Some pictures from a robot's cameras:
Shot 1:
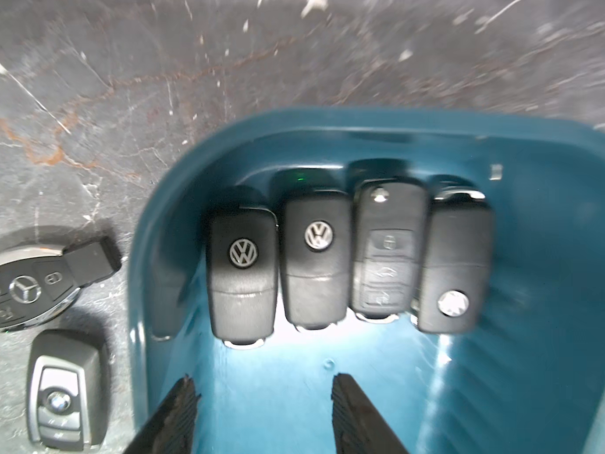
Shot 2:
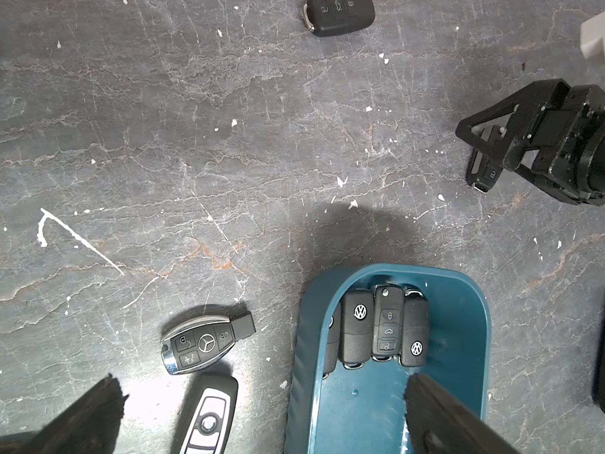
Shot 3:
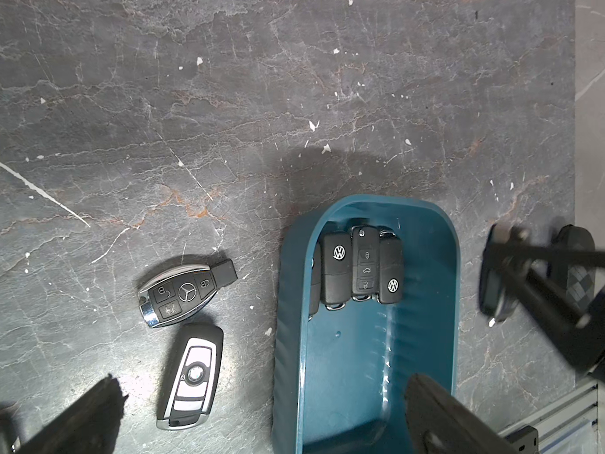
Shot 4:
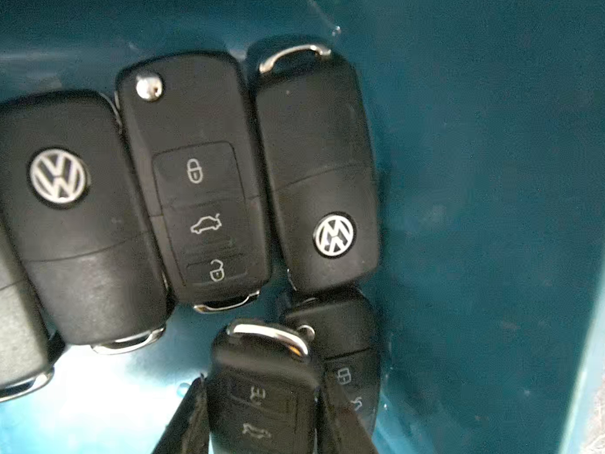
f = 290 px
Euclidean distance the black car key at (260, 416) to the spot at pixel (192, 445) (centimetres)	2
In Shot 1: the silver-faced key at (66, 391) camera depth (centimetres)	13
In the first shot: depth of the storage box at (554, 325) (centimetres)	13
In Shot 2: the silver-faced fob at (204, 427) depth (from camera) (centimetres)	22
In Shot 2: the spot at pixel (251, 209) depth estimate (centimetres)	25
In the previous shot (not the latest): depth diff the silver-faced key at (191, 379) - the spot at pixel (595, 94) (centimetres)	-38
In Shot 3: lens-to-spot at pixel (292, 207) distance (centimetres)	27
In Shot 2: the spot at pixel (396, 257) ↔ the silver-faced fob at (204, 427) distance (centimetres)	23
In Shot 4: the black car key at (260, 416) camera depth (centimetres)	8
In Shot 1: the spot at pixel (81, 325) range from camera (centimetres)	14
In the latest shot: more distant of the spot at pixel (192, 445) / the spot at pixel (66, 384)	spot at pixel (66, 384)
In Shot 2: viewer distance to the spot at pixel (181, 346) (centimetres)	21
